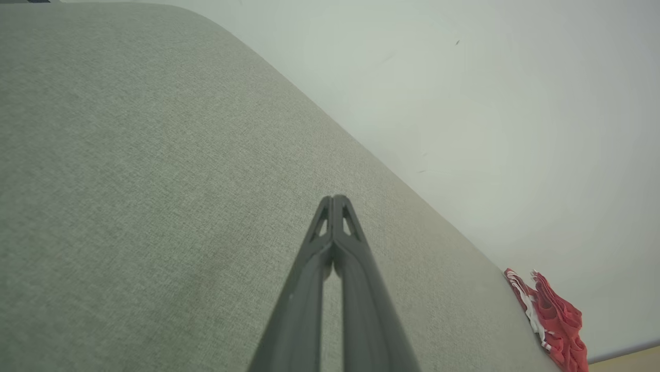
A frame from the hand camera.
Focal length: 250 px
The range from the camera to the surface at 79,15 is 23.1 centimeters.
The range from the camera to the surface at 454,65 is 52.9 centimeters.
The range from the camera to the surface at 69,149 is 15.3 centimeters.
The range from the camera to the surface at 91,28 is 22.7 centimeters.
